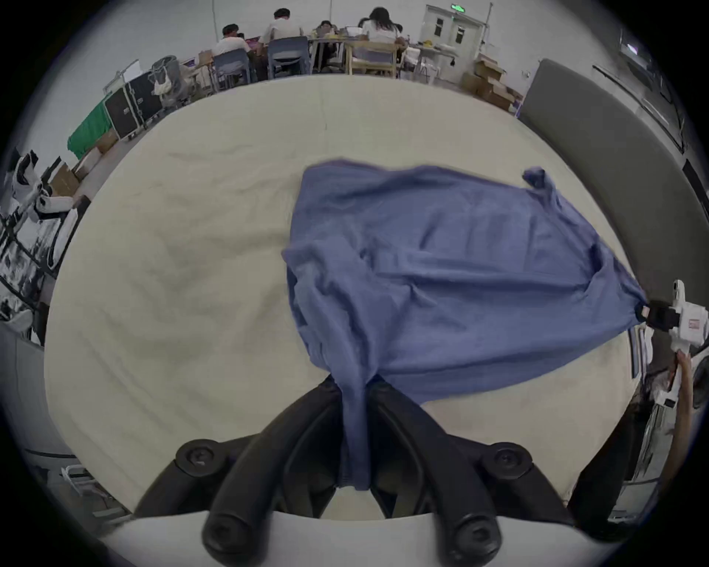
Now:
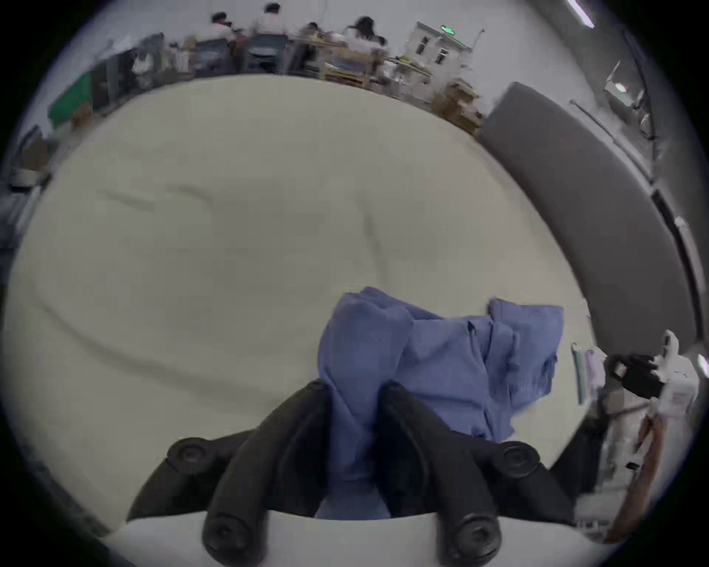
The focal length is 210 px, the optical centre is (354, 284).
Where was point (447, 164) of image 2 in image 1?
[501, 142]
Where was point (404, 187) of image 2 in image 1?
[477, 165]
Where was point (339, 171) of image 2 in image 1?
[419, 151]
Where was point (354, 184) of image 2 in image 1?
[437, 163]
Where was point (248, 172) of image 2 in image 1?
[332, 153]
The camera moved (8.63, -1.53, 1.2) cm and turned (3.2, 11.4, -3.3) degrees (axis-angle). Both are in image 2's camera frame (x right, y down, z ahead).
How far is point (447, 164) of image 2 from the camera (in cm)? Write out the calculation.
Same point in image 1: (501, 142)
Lens distortion: too large to triangulate
Depth by eye: about 48.5 cm
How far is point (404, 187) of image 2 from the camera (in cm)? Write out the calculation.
Same point in image 1: (477, 165)
Lens distortion: too large to triangulate
Depth by eye: about 35.4 cm
